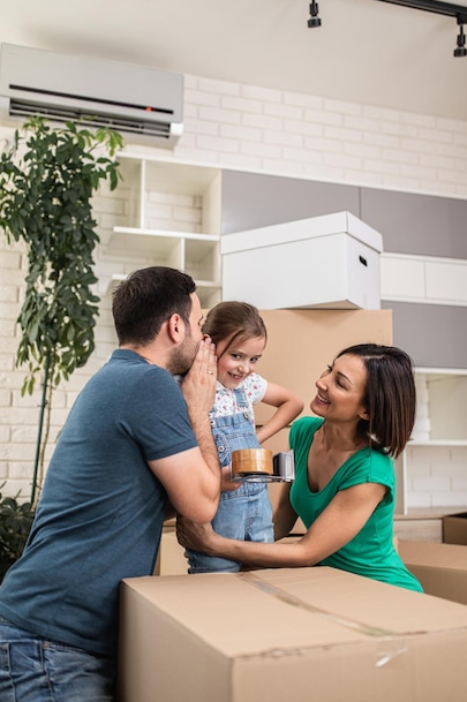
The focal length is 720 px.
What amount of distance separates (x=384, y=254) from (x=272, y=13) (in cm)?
123

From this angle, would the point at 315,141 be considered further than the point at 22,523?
Yes

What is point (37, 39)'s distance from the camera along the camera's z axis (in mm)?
3369

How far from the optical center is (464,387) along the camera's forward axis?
3.68 m

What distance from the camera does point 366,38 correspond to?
339cm

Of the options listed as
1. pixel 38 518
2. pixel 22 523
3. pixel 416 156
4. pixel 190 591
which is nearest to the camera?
pixel 190 591

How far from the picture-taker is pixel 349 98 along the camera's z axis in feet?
13.1

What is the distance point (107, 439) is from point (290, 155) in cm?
299

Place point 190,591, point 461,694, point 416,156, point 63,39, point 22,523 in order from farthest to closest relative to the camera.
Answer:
1. point 416,156
2. point 63,39
3. point 22,523
4. point 190,591
5. point 461,694

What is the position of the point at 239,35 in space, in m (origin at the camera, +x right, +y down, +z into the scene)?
(0.03, -1.47, 3.35)

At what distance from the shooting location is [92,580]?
3.68 feet

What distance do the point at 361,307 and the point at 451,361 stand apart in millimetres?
1239

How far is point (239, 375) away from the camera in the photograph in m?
2.00

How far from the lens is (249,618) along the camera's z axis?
2.78 feet

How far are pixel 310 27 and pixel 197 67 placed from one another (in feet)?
2.61

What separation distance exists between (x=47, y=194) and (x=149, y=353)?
1.79 m

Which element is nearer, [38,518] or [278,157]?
[38,518]

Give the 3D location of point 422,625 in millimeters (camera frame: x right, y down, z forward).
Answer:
(216, 314, 819)

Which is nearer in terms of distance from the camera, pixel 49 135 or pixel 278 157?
pixel 49 135

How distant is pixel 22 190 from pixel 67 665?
7.48 feet

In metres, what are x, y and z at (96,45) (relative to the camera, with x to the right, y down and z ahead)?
(-0.65, -1.46, 3.42)

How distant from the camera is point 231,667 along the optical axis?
2.30 ft

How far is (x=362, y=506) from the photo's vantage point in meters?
1.48
